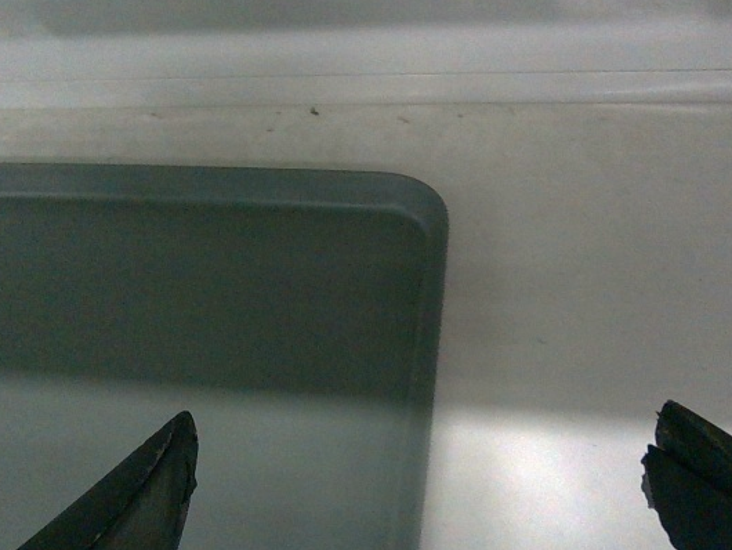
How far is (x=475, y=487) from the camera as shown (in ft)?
0.582

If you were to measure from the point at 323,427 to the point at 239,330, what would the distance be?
0.060 meters

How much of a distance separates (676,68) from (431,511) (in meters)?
0.273

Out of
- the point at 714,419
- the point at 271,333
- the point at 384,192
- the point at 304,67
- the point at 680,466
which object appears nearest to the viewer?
the point at 680,466

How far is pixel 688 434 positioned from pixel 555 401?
110 millimetres

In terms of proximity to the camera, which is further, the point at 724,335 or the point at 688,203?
the point at 688,203

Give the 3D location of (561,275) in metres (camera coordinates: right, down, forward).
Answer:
(0.083, 0.000, 0.235)

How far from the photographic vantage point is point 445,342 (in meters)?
0.218

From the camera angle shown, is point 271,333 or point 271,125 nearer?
point 271,333

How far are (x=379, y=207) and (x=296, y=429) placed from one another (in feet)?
0.378

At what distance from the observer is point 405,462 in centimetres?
17.7

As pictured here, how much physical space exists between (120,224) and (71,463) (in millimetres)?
129

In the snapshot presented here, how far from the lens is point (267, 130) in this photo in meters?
0.332

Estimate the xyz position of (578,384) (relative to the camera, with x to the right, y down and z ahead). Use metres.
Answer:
(0.077, 0.040, 0.199)

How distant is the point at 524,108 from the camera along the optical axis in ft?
1.045

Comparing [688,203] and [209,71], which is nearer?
[688,203]

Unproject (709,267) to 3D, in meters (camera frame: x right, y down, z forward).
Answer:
(0.144, -0.003, 0.231)

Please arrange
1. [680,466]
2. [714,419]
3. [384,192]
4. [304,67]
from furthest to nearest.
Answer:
[304,67]
[384,192]
[714,419]
[680,466]

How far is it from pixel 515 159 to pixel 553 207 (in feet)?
0.132

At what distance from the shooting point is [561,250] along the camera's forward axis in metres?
0.245

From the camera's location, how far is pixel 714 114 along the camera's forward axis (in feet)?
0.974

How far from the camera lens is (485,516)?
0.171 m

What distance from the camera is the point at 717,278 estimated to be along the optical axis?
0.226m
